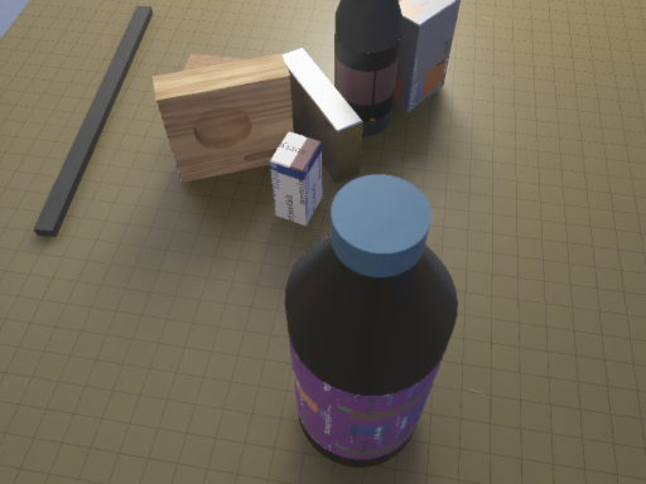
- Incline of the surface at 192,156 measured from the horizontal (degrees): 90°
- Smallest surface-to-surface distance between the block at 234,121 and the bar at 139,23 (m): 0.061 metres
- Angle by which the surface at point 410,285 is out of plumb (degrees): 30°
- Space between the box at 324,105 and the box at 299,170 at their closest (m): 0.015 metres
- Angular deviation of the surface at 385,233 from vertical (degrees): 90°
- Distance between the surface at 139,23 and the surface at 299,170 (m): 0.252 metres
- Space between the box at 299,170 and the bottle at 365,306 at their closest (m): 0.089 metres
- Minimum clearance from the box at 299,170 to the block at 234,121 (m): 0.024 metres
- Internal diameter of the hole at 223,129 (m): 0.037 metres
